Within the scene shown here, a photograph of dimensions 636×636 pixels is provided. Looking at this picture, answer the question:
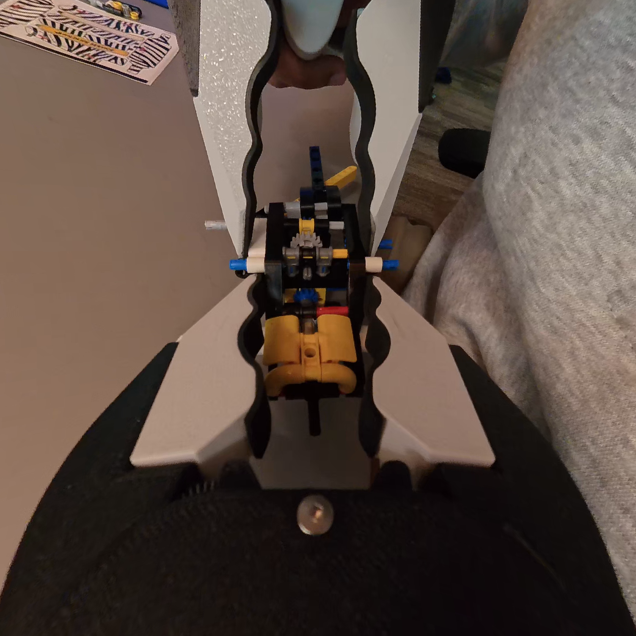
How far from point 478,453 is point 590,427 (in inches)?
2.18

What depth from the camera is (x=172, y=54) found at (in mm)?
299

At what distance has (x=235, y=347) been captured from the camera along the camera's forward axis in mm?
91

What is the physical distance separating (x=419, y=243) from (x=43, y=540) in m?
0.286

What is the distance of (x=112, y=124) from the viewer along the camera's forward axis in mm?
235

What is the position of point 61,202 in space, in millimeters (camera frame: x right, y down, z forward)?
(-162, -74, 191)

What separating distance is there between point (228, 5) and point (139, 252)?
136 millimetres

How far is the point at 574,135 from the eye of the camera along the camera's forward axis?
118 mm

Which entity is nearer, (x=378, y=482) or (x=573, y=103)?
(x=378, y=482)

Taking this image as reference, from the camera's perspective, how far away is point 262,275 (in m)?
0.134

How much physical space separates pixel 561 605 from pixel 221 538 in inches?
1.91

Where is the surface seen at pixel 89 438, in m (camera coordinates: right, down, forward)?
(-0.049, 0.026, 0.067)

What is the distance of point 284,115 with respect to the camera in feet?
0.983

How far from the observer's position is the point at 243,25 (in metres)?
0.103

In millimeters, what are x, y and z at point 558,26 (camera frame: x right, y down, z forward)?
(108, -131, 130)

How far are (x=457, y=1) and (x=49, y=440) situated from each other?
33.7 centimetres

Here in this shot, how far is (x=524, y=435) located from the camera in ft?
0.222

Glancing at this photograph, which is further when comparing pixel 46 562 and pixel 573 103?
pixel 573 103

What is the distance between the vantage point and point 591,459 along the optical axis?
9.0 cm

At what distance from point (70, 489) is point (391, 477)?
0.060 metres

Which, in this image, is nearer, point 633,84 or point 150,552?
point 150,552
